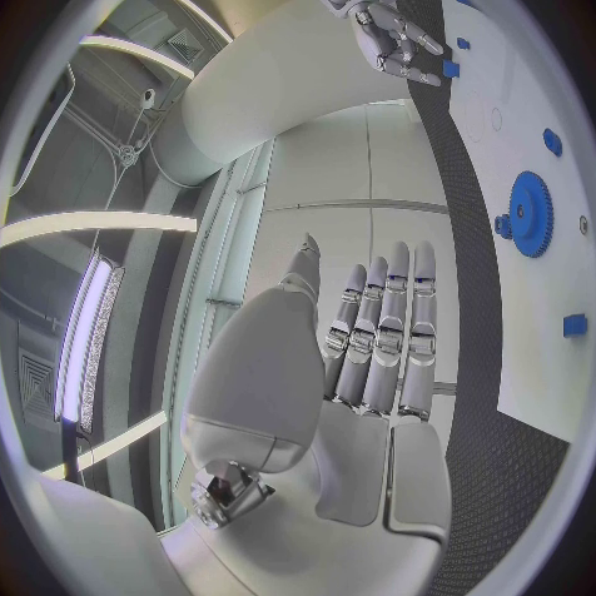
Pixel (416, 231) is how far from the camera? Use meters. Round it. It's 0.82 m away.
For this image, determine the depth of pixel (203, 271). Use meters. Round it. Close to 1.64 m.
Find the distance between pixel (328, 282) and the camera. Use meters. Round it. Roughly 0.97 m.
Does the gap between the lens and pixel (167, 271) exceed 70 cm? Yes.
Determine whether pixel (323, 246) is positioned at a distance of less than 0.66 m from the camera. No.
